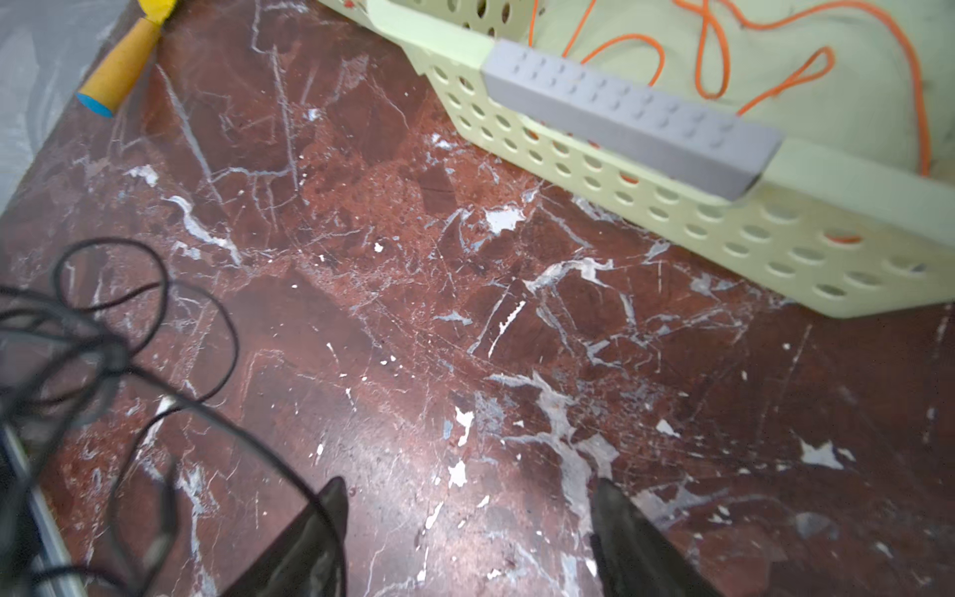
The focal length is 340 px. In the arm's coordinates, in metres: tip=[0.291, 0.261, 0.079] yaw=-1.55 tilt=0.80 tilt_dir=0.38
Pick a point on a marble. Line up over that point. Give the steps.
Marble: pixel (489, 347)
Spot straight below the gripper: (511, 454)
Offset right in the image ≈ -0.010 m
Offset up in the image ≈ 0.047 m
Image right, in the arm's axes = (cos(yaw), sin(yaw)) = (cos(-1.55), sin(-1.55)) = (0.021, -1.000)
Image up, in the arm's axes = (-sin(yaw), cos(yaw)) = (1.000, 0.021)
Move = offset right × image right + offset up × image up = -0.010 × (0.021, -1.000) + 0.047 × (1.000, 0.021) = (0.047, 0.011) m
New position = tip + move = (0.291, 0.261) + (0.047, 0.011) = (0.338, 0.272) m
Length of the move = √(0.047² + 0.011²) = 0.048 m
Already lined up (within 0.02 m)? 0.048 ≥ 0.02, so no
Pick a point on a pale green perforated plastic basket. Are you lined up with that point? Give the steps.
Pale green perforated plastic basket: pixel (840, 233)
Spot straight below the gripper: (511, 454)
Offset right in the image ≈ 0.102 m
Offset up in the image ≈ 0.064 m
Image right, in the arm's axes = (cos(yaw), sin(yaw)) = (cos(-1.55), sin(-1.55)) = (0.021, -1.000)
Image up, in the arm's axes = (-sin(yaw), cos(yaw)) = (1.000, 0.021)
Move = offset right × image right + offset up × image up = 0.102 × (0.021, -1.000) + 0.064 × (1.000, 0.021) = (0.066, -0.101) m
New position = tip + move = (0.291, 0.261) + (0.066, -0.101) = (0.357, 0.160) m
Length of the move = √(0.066² + (-0.101)²) = 0.121 m
Lined up (within 0.02 m)? 0.121 ≥ 0.02, so no
